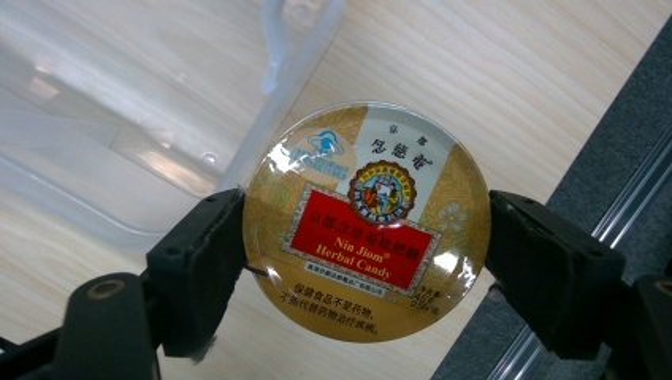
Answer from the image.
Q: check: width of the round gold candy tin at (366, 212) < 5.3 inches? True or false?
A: true
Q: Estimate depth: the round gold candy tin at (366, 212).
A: The round gold candy tin at (366, 212) sits about 8.8 centimetres away.
